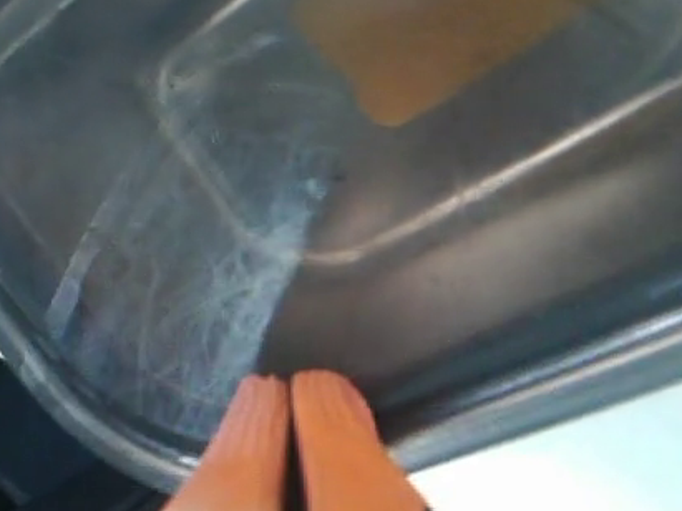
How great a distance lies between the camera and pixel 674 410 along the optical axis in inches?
7.10

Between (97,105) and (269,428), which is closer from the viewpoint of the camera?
(269,428)

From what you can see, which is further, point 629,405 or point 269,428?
point 629,405

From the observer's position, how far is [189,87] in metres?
0.18

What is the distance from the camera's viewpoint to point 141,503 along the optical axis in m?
0.37

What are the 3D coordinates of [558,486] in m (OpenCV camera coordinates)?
(0.050, 0.053, 0.197)

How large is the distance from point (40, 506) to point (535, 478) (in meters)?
0.21

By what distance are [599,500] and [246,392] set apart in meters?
0.12

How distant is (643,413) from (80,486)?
24.3cm

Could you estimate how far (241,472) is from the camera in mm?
88

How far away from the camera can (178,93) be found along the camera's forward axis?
0.609 feet

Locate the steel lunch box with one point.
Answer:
(233, 266)

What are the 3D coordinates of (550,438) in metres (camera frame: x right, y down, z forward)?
(0.047, 0.041, 0.193)

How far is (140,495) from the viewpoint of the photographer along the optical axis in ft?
1.19

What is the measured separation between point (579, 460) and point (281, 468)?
121mm

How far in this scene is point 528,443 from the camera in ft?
0.64

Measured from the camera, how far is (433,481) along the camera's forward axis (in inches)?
8.17
